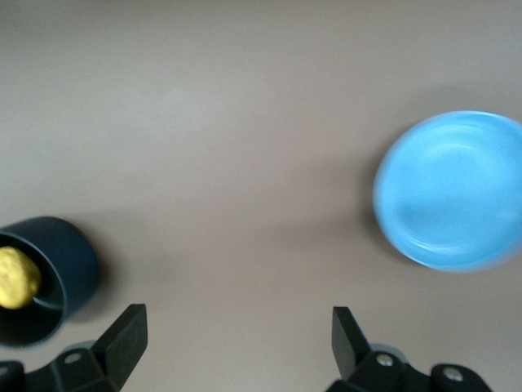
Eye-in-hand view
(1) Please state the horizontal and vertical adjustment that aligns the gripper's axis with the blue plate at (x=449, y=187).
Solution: Right: 251mm and up: 45mm
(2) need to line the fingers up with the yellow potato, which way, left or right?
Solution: Left
